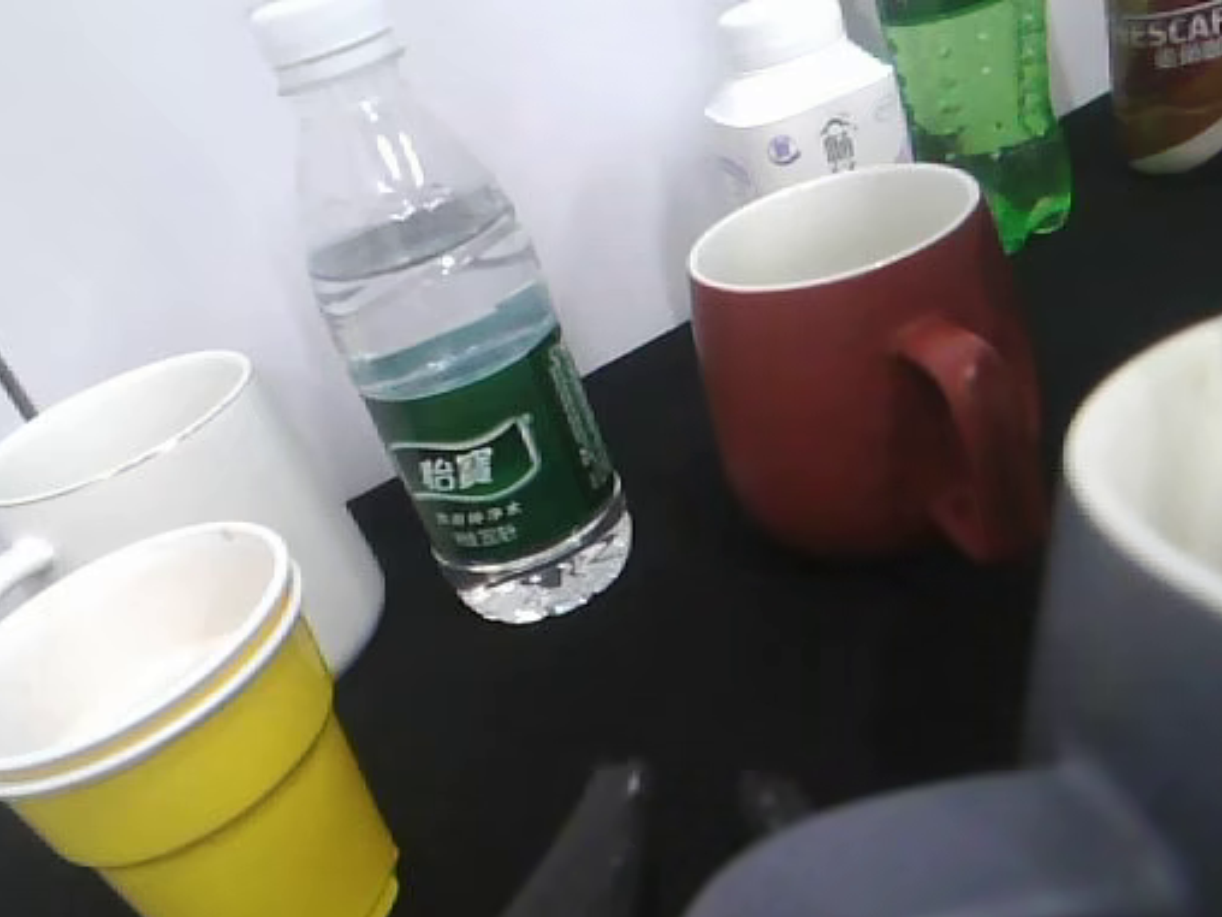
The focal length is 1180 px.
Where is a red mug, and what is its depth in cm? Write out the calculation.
Location: (871, 364)
Endpoints: (711, 409), (1028, 341)
Size in pixels = sqrt((1028 - 711)**2 + (409 - 341)**2) = 324 px
True size ~ 8.1 cm
Depth = focal length * true size / size in pixels = 1180 * 8.1 / 324 = 29.5 cm
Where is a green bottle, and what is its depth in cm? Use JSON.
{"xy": [980, 111], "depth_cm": 43.8}
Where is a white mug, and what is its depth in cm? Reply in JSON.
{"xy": [162, 482], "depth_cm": 30.1}
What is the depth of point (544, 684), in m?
0.310
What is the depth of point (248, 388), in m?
0.324
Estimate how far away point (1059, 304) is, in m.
0.410
